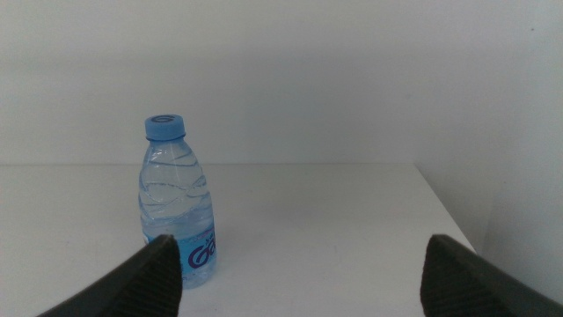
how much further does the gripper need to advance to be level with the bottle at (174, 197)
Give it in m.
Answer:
~0.21 m
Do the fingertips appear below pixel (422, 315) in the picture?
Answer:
no
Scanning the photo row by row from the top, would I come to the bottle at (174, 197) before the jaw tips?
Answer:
yes
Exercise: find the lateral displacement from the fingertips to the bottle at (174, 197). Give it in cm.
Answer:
left by 10 cm
